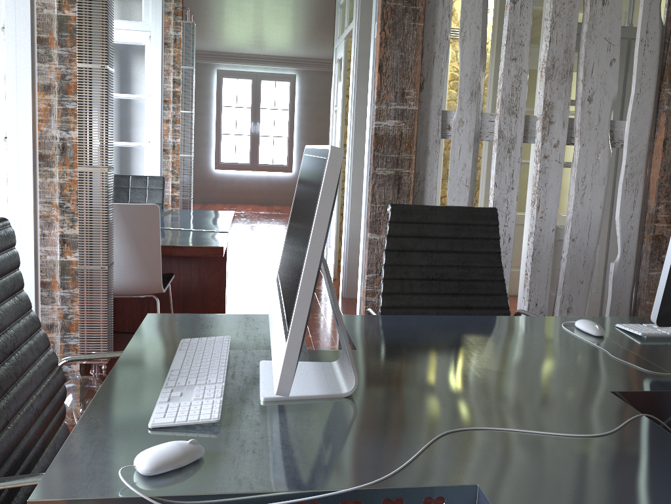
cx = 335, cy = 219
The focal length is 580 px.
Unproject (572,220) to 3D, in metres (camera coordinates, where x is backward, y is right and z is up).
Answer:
(-2.57, 1.05, 0.00)

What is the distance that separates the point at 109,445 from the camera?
2.99ft

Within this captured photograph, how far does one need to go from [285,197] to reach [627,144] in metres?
9.86

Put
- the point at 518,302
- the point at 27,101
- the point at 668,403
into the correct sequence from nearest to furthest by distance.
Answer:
the point at 668,403, the point at 27,101, the point at 518,302

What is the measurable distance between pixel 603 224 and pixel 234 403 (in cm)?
382

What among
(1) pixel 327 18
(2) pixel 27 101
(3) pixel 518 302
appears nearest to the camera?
(2) pixel 27 101

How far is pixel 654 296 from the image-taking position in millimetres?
2619

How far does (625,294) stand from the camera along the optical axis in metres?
2.65

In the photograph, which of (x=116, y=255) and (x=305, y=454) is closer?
(x=305, y=454)

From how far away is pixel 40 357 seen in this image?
133 cm

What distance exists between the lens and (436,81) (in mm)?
2404

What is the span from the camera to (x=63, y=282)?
2352mm

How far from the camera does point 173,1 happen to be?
205 inches

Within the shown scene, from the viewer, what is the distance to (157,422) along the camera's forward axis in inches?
38.3

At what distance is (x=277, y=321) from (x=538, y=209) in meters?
1.72

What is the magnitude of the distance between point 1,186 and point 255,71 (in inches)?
384

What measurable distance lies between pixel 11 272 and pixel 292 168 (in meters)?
10.7

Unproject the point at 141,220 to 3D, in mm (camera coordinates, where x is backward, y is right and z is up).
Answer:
(-2715, -909, -3)

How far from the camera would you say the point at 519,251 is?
510 cm

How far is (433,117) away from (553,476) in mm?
1741

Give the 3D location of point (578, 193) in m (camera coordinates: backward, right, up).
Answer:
(-2.55, 1.07, 0.12)

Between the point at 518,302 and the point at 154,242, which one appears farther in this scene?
the point at 518,302

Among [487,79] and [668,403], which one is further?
[487,79]
